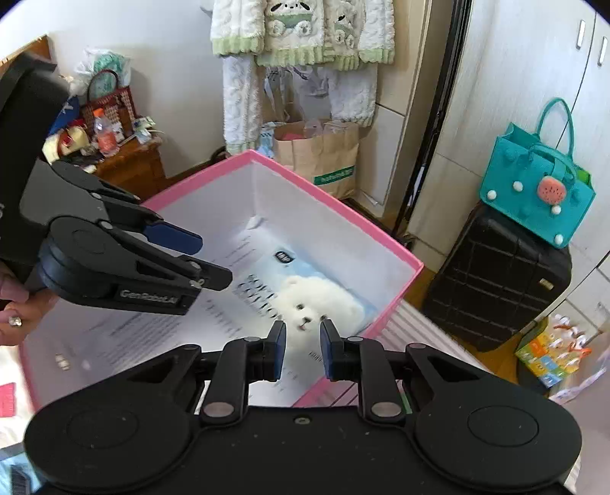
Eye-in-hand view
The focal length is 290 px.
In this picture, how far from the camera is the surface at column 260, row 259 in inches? 11.3 inches
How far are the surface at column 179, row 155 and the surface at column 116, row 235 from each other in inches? 51.4 inches
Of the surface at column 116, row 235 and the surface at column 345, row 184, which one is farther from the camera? The surface at column 345, row 184
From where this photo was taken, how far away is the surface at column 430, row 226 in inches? 37.9 inches
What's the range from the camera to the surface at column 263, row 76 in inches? 26.6 inches
